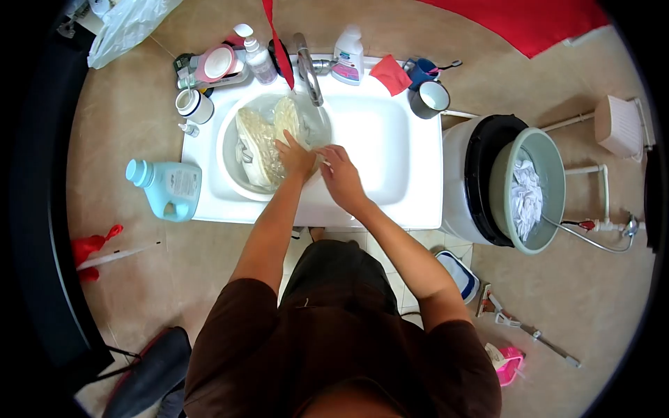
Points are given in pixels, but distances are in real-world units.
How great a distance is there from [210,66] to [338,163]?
1.502ft

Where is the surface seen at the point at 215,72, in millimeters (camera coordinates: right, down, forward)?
(-317, -333, 430)

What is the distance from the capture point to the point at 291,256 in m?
1.15

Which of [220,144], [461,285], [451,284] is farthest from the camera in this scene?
[461,285]

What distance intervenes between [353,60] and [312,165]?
29.4 cm

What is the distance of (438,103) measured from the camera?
0.57 m

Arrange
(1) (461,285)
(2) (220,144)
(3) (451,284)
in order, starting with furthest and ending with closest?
(1) (461,285)
(2) (220,144)
(3) (451,284)

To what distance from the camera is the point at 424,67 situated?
485 mm

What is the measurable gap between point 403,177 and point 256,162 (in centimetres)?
42.2

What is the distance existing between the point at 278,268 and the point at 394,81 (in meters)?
0.57

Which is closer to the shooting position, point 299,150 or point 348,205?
point 348,205

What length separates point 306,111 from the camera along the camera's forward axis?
658mm

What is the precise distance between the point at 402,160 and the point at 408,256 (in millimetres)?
339

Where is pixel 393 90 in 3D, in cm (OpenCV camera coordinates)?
(17.5, -32.0, 56.4)

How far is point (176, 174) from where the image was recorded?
433 mm

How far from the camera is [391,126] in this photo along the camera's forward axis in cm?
63.7

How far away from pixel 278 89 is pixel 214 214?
45.6 centimetres

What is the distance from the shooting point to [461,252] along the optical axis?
4.686ft

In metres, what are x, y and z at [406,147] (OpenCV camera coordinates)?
(0.210, -0.148, 0.594)

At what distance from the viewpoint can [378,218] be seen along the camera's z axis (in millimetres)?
384

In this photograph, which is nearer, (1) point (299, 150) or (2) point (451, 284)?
(2) point (451, 284)

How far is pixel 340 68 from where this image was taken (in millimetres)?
501
